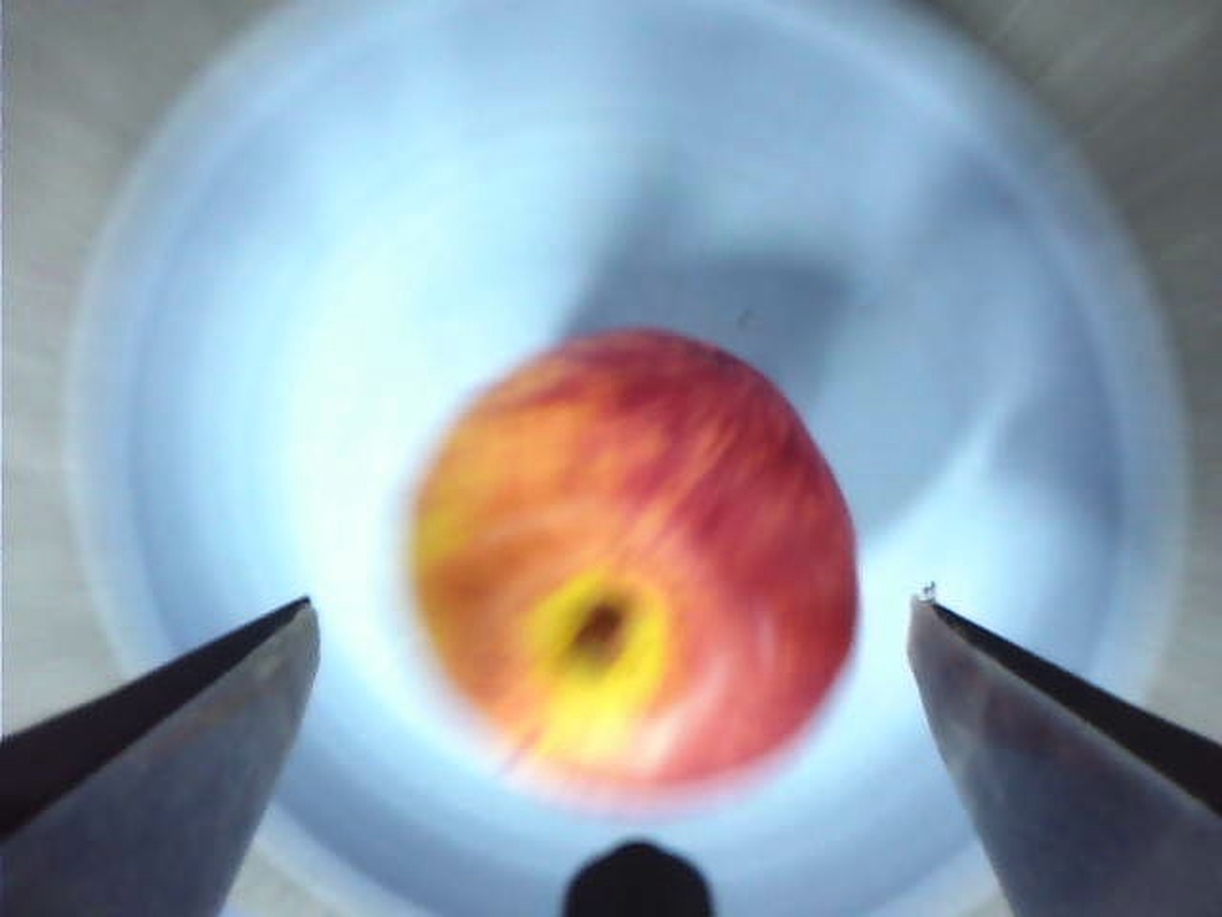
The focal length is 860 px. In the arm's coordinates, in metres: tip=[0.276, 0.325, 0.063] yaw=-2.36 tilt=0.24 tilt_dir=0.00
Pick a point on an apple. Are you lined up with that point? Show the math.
Apple: at (640, 612)
Where the gripper would land: (625, 622)
Offset right in the picture: about 0.005 m
Offset up in the picture: about 0.008 m
Picture right, in the arm's axes = (cos(yaw), sin(yaw)) = (cos(-2.36), sin(-2.36)) = (-0.710, -0.704)
Picture up, in the arm's axes = (-sin(yaw), cos(yaw)) = (0.704, -0.710)
Move = offset right * picture right + offset up * picture up = 0.005 * (-0.710, -0.704) + 0.008 * (0.704, -0.710) = (0.002, -0.009) m
Goal = tip + move = (0.276, 0.325) + (0.002, -0.009) = (0.278, 0.316) m
Length of the move = sqrt(0.002^2 + (-0.009)^2) = 0.009 m
Lined up (within 0.02 m)? 0.009 < 0.02, so yes
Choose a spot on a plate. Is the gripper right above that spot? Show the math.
Plate: at (251, 383)
Where the gripper would land: (625, 622)
Offset right in the picture: about -0.091 m
Offset up in the picture: about 0.028 m
Picture right, in the arm's axes = (cos(yaw), sin(yaw)) = (cos(-2.36), sin(-2.36)) = (-0.710, -0.704)
Picture up, in the arm's axes = (-sin(yaw), cos(yaw)) = (0.704, -0.710)
Move = offset right * picture right + offset up * picture up = -0.091 * (-0.710, -0.704) + 0.028 * (0.704, -0.710) = (0.084, 0.044) m
Goal = tip + move = (0.276, 0.325) + (0.084, 0.044) = (0.360, 0.369) m
Length of the move = sqrt(0.084^2 + 0.044^2) = 0.095 m
Lined up (within 0.02 m)? 0.095 >= 0.02, so no
